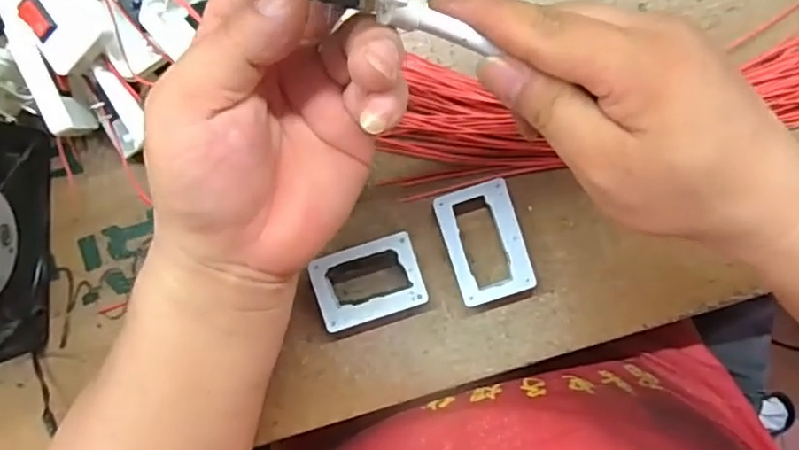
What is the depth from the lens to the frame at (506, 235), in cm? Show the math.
Edge pixels: (466, 187), (502, 299)
True size across the view: about 6.3 cm
Apparent size = sqrt((502 - 466)^2 + (299 - 187)^2) = 118 px
Focal length: about 620 px
Distance from the camera = focal length * true size / apparent size = 620 * 6.3 / 118 = 33.1 cm
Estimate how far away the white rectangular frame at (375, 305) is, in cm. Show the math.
Edge pixels: (316, 299), (418, 265)
True size across the view: about 5.8 cm
Apparent size = sqrt((418 - 316)^2 + (299 - 265)^2) = 108 px
Distance from the camera = focal length * true size / apparent size = 620 * 5.8 / 108 = 33.3 cm
